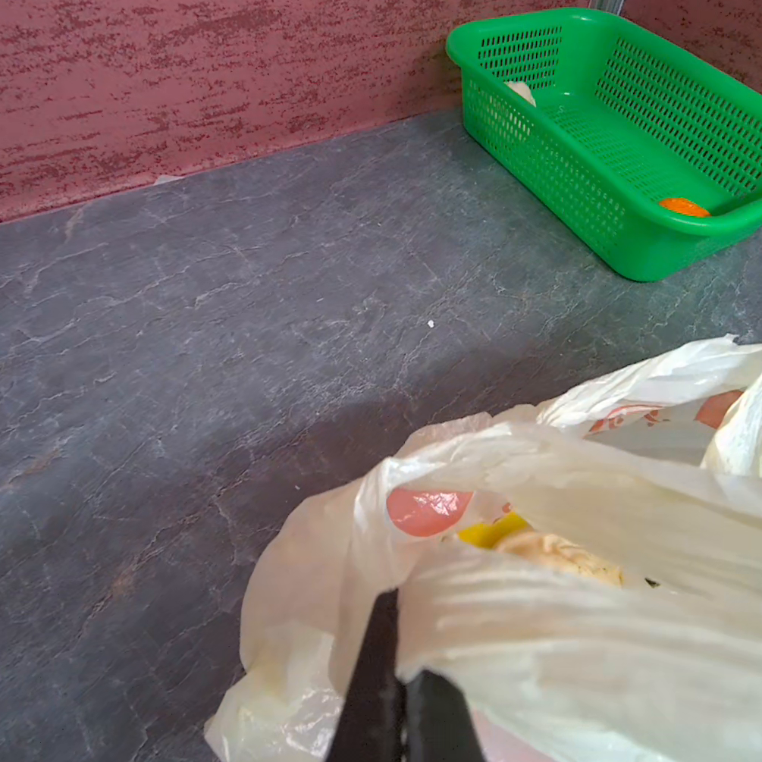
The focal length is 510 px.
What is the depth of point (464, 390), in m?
0.40
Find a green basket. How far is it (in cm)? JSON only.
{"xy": [638, 129], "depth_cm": 65.2}
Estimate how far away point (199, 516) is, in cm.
32.3
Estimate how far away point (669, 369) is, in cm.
20.7
